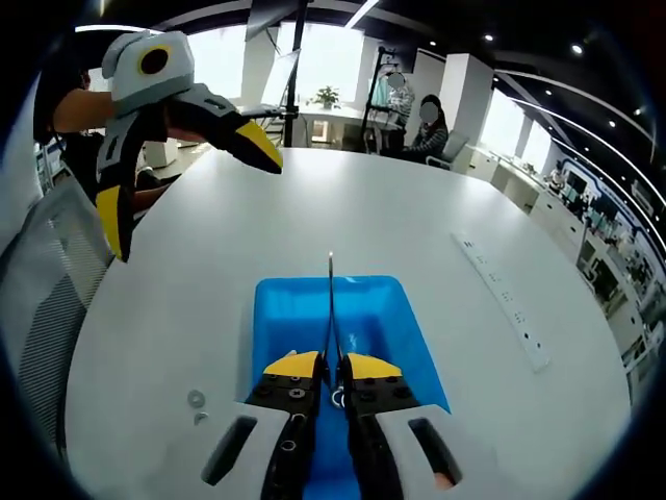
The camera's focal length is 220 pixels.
Which lies at a shorter distance from the camera: point <409, 232> or point <504, 357>? Answer: point <504, 357>
Tell me how far into the scene point <338, 96> sits, measured from the camera. Answer: 98.9in
Relative to the camera, is point <389, 89> nearer than point <478, 152>? Reply YES or NO. Answer: YES
